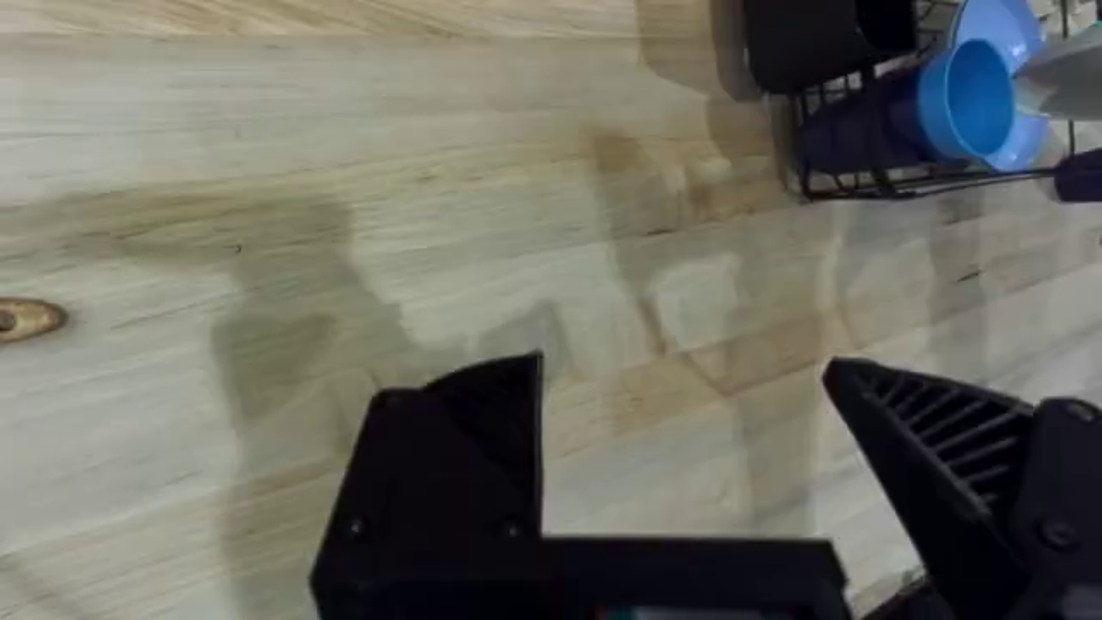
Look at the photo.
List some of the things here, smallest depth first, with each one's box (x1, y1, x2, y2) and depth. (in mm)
black plastic container: [744, 0, 918, 93]; 411 mm
blue cup: [796, 40, 1014, 174]; 442 mm
black wire dish rack: [789, 0, 1076, 202]; 461 mm

